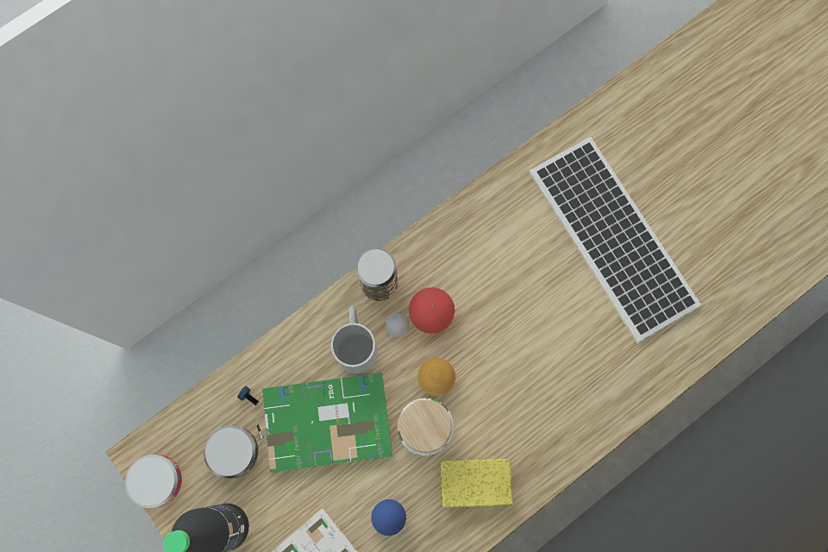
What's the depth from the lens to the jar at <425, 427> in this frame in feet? 4.3 ft
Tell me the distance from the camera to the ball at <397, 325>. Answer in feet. 4.6 ft
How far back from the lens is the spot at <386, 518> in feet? 4.4 ft
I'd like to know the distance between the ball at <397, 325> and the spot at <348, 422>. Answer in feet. 0.6 ft
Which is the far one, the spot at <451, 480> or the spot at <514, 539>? the spot at <514, 539>
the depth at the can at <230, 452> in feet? 4.5 ft
